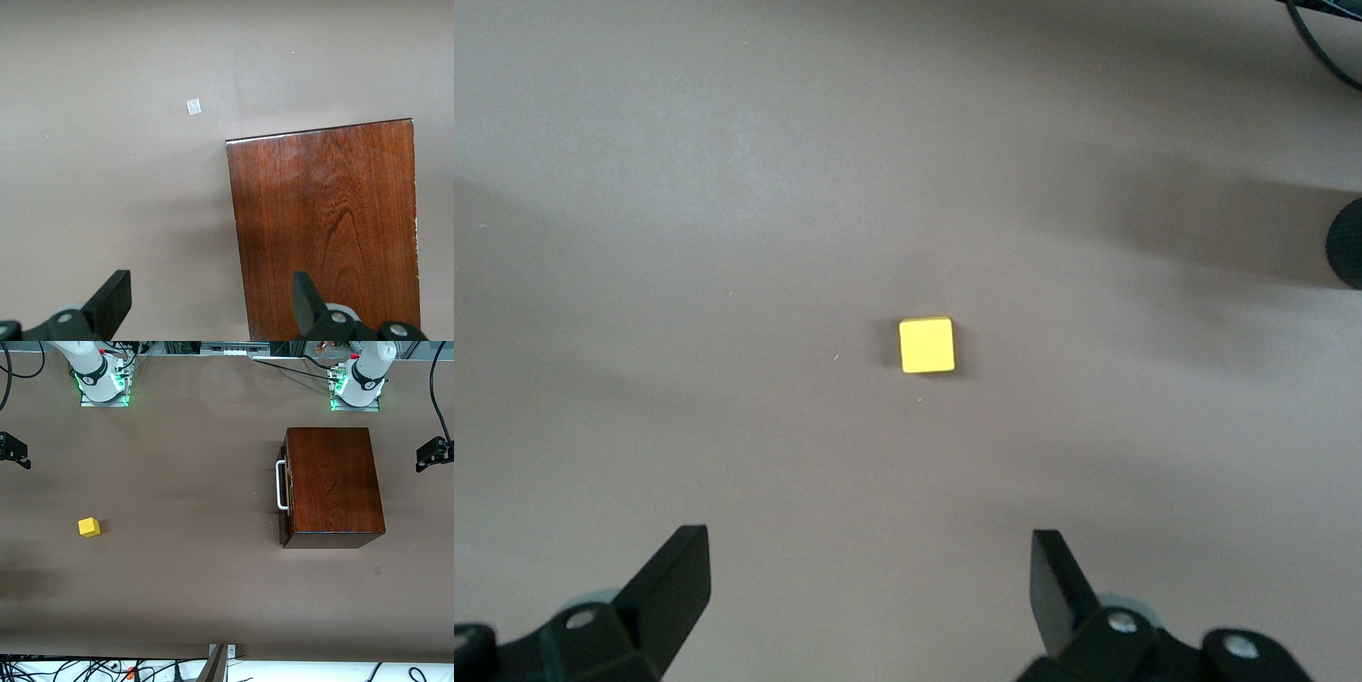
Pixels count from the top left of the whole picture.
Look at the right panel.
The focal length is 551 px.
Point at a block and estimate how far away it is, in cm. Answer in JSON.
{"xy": [925, 346], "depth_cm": 52.6}
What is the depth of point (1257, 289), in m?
0.551
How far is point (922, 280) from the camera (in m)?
0.567
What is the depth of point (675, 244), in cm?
57.5
